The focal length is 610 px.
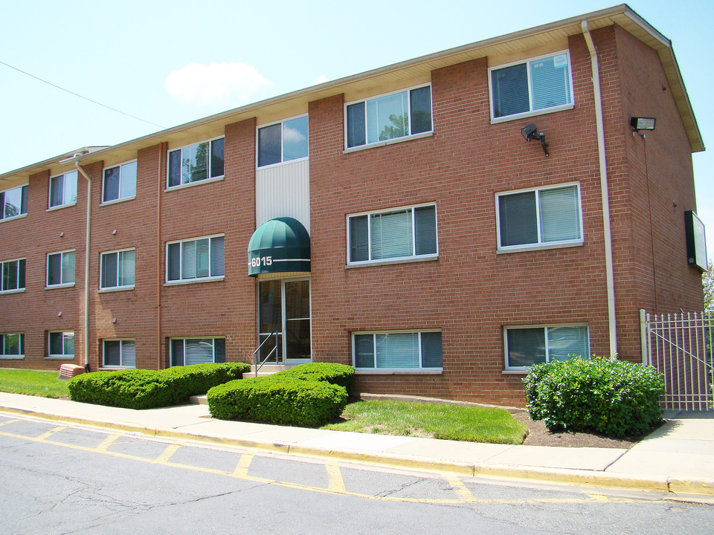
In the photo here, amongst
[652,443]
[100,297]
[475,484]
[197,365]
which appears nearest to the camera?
[475,484]

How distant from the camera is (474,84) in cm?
1326

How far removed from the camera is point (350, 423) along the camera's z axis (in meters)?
11.0

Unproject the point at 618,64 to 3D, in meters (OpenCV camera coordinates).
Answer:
(5.08, -3.95, 11.77)

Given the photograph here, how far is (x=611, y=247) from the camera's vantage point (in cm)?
1144

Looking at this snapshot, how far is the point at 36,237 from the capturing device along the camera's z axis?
22.6m

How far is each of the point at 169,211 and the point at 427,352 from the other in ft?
30.9

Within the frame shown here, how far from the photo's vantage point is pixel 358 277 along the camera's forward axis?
14.4 m

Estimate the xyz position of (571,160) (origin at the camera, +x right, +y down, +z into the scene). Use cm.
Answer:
(426, -213, 1202)

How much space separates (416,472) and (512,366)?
5.25 m

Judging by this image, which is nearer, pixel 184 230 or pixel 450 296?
pixel 450 296

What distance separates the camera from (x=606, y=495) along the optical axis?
6.44 metres

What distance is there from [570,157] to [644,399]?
5114mm

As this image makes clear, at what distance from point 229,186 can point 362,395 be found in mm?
7176

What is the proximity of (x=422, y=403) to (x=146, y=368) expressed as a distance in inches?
378

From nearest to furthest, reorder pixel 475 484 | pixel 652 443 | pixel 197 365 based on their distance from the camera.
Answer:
pixel 475 484 < pixel 652 443 < pixel 197 365

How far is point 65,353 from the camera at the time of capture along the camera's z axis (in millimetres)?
21210

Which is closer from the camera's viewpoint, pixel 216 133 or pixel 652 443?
pixel 652 443

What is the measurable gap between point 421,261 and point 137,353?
1005cm

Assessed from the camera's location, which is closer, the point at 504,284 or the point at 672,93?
the point at 504,284

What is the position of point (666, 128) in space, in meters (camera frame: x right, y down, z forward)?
(7.83, -3.53, 15.33)

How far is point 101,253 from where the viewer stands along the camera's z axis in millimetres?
20183

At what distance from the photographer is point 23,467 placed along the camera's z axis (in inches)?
322
